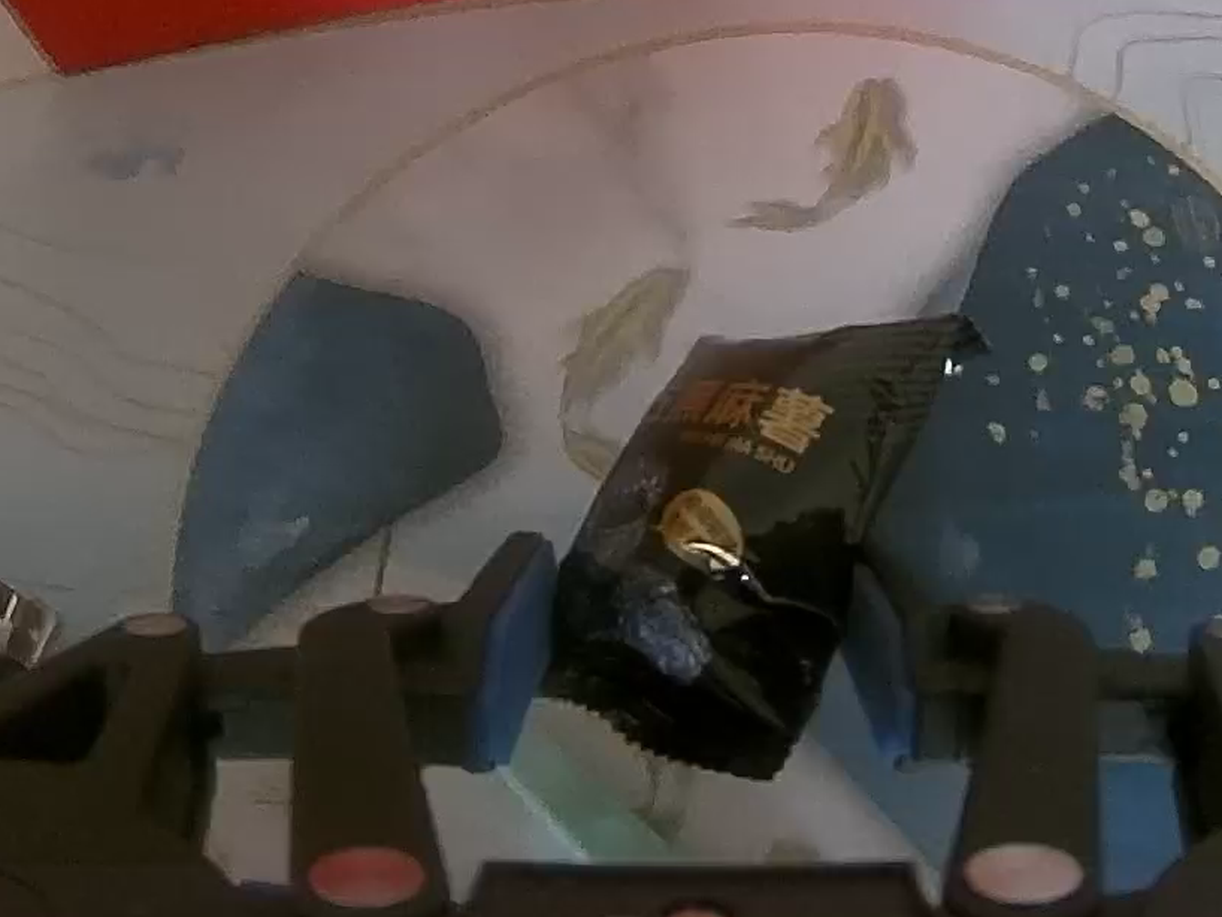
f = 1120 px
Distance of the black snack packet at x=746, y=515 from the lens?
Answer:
~13.2 cm.
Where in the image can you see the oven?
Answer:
No oven visible.
